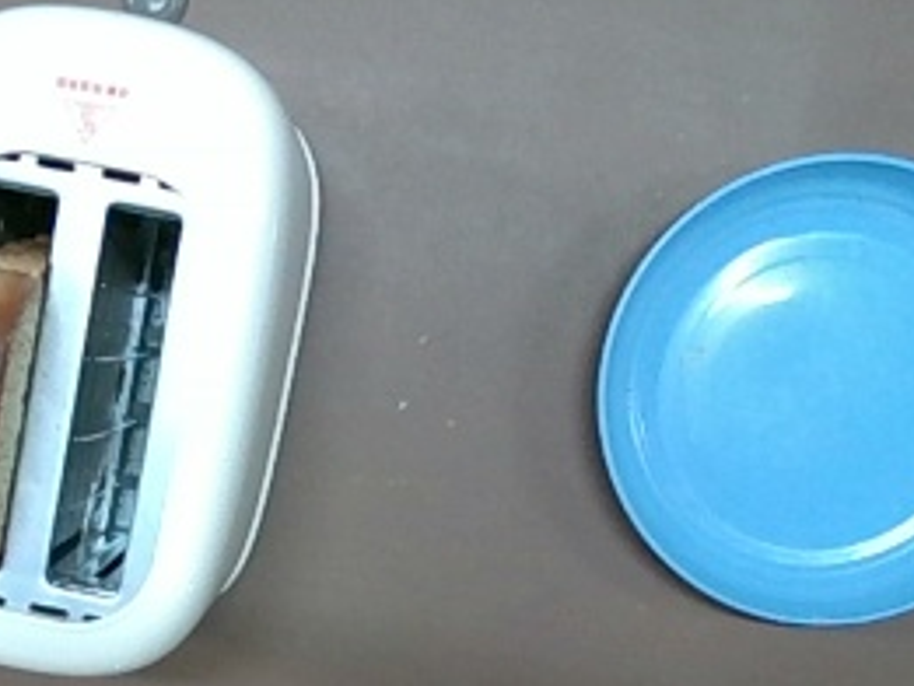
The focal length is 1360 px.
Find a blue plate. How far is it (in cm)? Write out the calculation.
Position in the image: (838, 386)
Edge pixels: (836, 155), (836, 624)
Apparent size = 624 - 155 = 469 px
True size: about 20.0 cm
Distance from the camera = focal length * true size / apparent size = 1360 * 20.0 / 469 = 58.0 cm
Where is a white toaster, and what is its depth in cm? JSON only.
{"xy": [243, 250], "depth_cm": 44.4}
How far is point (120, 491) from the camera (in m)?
0.540
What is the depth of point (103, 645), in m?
0.464
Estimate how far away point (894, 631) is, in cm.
60.9
